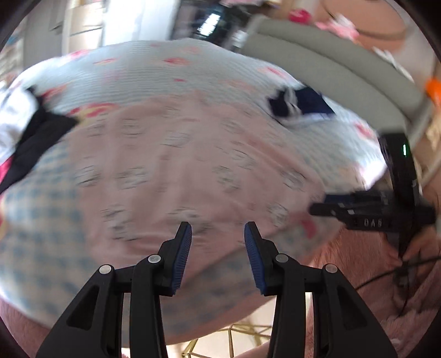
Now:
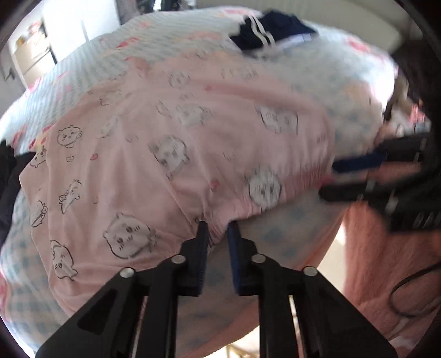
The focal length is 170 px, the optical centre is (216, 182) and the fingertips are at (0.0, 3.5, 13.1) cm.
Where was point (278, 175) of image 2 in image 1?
[288, 210]
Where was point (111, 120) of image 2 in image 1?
[175, 134]
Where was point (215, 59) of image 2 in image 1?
[258, 118]
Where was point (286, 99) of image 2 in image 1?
[298, 166]
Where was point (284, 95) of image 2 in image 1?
[297, 163]
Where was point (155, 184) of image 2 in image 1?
[213, 195]
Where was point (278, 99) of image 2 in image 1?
[296, 165]
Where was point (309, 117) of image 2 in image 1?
[311, 183]
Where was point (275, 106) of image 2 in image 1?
[293, 170]
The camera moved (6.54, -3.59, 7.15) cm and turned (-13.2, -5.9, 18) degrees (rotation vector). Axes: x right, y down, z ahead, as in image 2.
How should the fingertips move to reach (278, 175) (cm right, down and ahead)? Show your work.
Same point in image 1: (288, 210)
Lens distortion: too large to triangulate
Depth ≈ 13.5 cm
Right of the camera ≈ 5.1 cm
Down from the camera ≈ -0.6 cm
Offset = (right, down, depth) - fingertips = (5.1, -0.6, 13.5) - (0.0, 3.5, 13.1) = (5.1, -4.1, 0.4) cm
Between the fingers? no
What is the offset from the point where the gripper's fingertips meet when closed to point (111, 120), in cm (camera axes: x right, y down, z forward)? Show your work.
Same point in image 1: (175, 134)
Lens distortion: too large to triangulate
Depth ≈ 18.3 cm
Right of the camera ≈ -13.9 cm
Down from the camera ≈ -8.3 cm
Offset = (right, down, depth) - fingertips = (-13.9, -8.3, 18.3) - (0.0, 3.5, 13.1) = (-13.9, -11.8, 5.2) cm
Between the fingers? no
